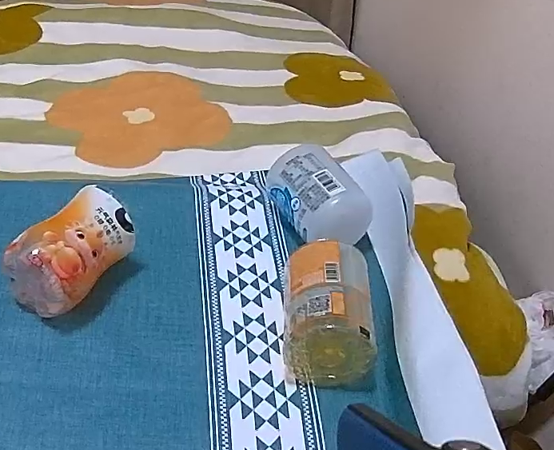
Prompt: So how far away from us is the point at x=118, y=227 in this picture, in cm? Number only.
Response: 39.5

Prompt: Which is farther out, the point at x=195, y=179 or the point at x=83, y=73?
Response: point at x=83, y=73

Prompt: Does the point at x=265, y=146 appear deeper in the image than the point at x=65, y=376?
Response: Yep.

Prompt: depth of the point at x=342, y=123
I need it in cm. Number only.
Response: 96.2

